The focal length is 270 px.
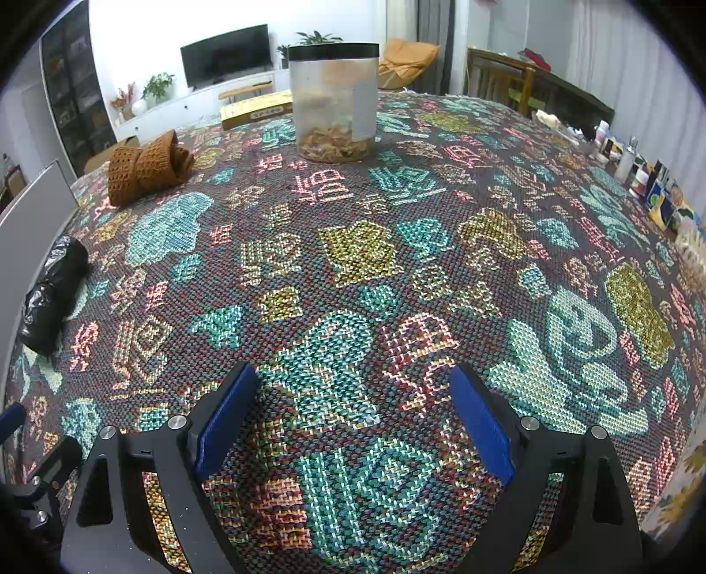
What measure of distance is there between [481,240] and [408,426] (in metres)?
0.13

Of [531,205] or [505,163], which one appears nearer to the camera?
[531,205]

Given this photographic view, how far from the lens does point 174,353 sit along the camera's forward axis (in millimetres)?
124

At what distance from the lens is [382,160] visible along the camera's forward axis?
242mm

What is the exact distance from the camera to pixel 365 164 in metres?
0.24

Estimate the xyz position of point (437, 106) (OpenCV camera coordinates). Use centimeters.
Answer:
(16.6, -34.9, 40.6)

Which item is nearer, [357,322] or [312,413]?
[312,413]

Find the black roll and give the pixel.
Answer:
(53, 293)

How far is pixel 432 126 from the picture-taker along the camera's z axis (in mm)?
319

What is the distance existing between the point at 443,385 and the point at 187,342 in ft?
0.44

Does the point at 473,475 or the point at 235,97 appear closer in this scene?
the point at 473,475

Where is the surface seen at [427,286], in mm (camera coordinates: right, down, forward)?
(44, -3, 148)

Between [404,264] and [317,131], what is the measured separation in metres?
0.16

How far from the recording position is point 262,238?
0.18 meters

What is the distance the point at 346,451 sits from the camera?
0.320 ft

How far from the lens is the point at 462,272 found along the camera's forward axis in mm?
153

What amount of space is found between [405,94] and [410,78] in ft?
5.08

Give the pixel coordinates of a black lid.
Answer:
[335, 51]

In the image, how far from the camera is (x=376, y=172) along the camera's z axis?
226 millimetres
